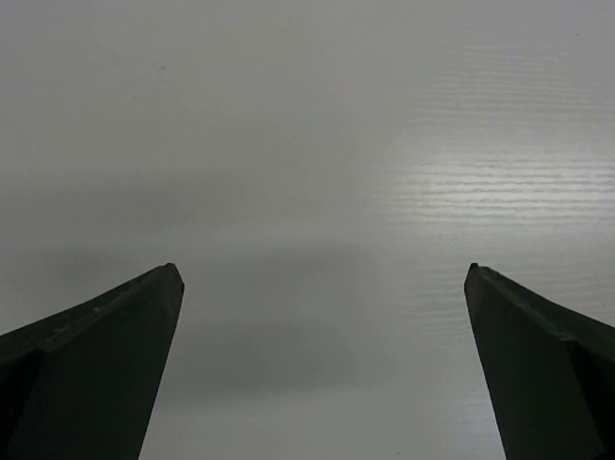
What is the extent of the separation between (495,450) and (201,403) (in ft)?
0.538

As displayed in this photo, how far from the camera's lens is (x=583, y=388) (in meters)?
0.077

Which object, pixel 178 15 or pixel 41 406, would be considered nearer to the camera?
pixel 41 406

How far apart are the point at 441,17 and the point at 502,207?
0.107 m

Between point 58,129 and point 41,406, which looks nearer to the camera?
point 41,406

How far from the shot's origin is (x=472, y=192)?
25.3cm

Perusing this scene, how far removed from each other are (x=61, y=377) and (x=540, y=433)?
0.308 feet

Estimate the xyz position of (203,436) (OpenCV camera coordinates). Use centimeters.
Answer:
(-5.6, 11.2, 26.7)

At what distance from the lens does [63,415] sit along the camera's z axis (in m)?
0.093

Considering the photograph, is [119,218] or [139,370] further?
[119,218]

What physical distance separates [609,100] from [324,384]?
0.220 m

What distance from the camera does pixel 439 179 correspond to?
0.832 ft

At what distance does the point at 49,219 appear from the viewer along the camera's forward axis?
26.2 centimetres

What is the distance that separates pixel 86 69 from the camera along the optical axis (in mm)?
257

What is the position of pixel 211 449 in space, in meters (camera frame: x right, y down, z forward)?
(-0.052, 0.119, 0.267)

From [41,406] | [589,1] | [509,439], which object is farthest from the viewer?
[589,1]

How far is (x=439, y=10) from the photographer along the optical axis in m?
0.248

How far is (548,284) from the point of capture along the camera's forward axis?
254mm

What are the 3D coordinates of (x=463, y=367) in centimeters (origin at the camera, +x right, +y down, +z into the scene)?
(8.6, 7.6, 25.9)

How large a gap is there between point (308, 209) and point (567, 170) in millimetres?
143

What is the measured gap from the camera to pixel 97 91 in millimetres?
257

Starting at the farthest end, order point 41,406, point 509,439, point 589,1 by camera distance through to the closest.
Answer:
point 589,1, point 509,439, point 41,406
